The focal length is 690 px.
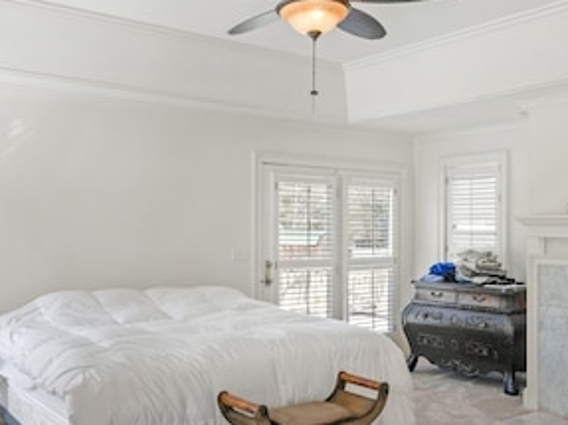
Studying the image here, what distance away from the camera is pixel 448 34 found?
5.14 m

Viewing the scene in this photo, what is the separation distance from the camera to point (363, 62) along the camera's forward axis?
5957mm

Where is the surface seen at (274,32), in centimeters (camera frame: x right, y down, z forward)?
(-7, -131, 508)

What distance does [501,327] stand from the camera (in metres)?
5.80

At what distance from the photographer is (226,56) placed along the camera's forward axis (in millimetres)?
5486

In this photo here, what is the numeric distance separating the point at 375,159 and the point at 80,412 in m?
4.61

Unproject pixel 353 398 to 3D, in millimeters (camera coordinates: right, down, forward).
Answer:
(377, 1010, 3709)

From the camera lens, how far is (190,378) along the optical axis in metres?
3.49

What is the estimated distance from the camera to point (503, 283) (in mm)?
6084

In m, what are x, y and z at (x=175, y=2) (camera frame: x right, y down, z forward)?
(-0.69, -1.34, 4.45)

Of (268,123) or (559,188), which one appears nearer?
(559,188)

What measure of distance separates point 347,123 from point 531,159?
1785 mm

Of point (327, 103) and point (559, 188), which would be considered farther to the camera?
point (327, 103)

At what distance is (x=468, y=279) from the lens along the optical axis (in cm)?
621

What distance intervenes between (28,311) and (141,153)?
164cm

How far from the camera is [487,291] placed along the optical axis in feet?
19.6

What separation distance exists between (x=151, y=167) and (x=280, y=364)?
2540 millimetres

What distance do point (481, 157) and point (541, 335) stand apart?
2100mm

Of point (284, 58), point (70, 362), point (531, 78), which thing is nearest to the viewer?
point (70, 362)

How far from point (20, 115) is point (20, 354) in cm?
202

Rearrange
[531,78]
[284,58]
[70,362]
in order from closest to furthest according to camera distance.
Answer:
[70,362] < [531,78] < [284,58]

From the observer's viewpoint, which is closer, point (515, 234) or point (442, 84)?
point (442, 84)

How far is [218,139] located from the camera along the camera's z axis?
610cm
